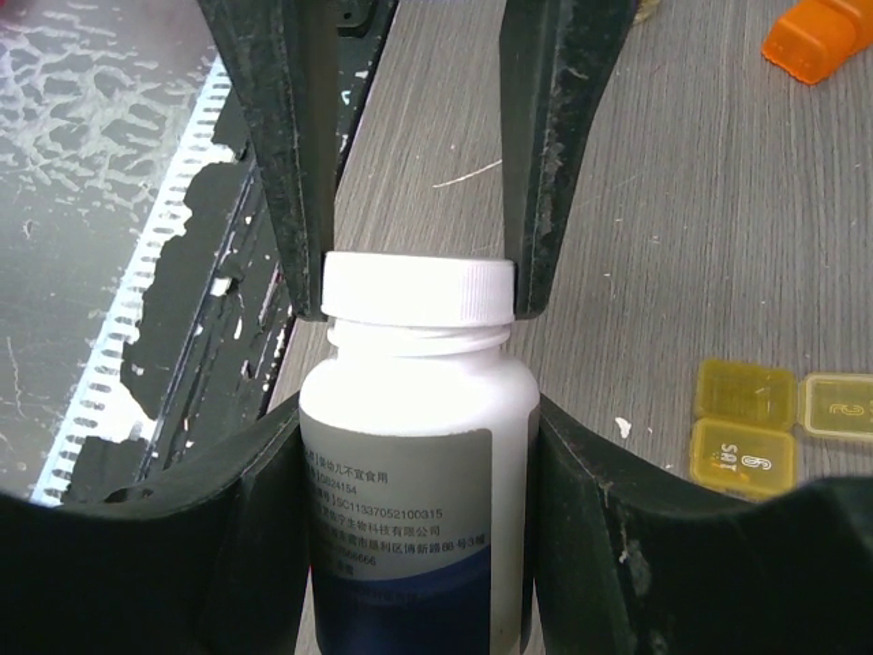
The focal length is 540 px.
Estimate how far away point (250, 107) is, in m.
0.086
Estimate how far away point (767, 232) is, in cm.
28.3
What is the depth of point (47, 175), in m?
0.396
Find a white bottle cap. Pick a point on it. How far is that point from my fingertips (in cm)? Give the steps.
Where the fingertips would meet: pixel (421, 398), depth ≈ 14.9 cm
White bottle cap: pixel (371, 287), depth ≈ 9.4 cm
Ahead = object depth − fingertip depth = 9.4 − 14.9 = -5.5 cm
Right of the fingertips ≈ -0.8 cm
Down from the fingertips ≈ -2.6 cm
Total distance = √(ahead² + right² + down²) = √((-5.5)² + (-0.8)² + (-2.6)²) = 6.1 cm
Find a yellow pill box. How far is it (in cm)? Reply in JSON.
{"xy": [744, 460], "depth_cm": 22.9}
